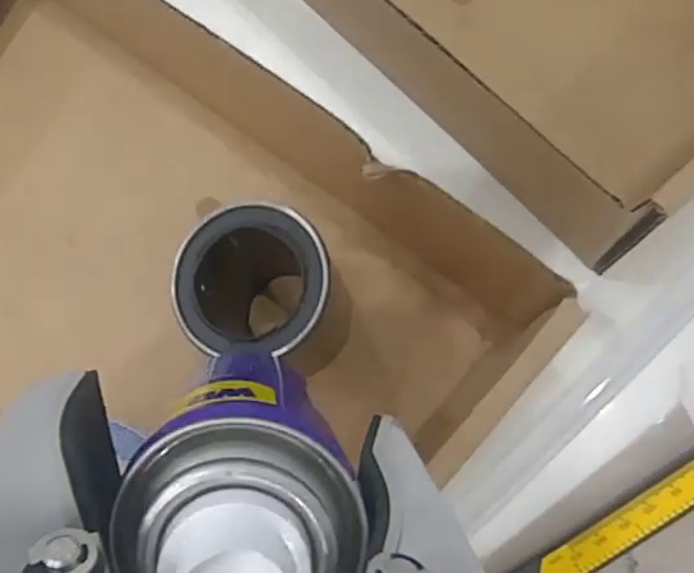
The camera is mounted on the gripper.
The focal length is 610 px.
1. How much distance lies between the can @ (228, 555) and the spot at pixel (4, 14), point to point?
31.7 cm
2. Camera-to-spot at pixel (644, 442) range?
23.5 cm
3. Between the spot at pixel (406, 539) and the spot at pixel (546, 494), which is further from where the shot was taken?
The spot at pixel (546, 494)
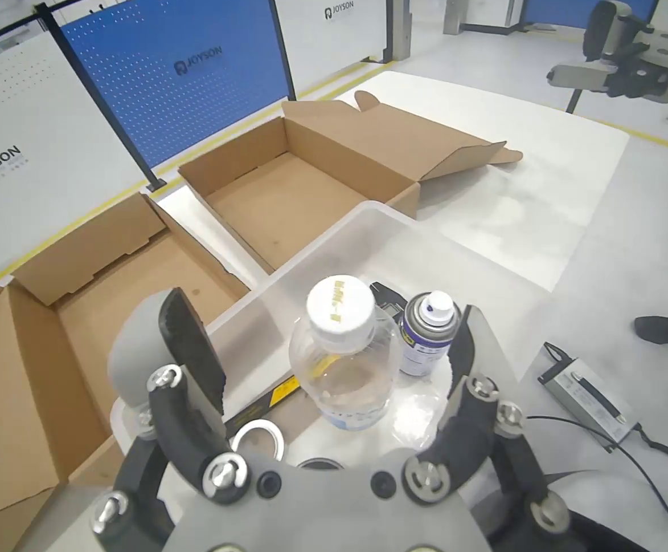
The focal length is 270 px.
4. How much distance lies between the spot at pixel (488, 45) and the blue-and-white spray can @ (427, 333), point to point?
431.9 cm
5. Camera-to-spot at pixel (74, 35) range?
140.3 cm
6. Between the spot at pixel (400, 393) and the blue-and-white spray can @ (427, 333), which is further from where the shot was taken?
The spot at pixel (400, 393)
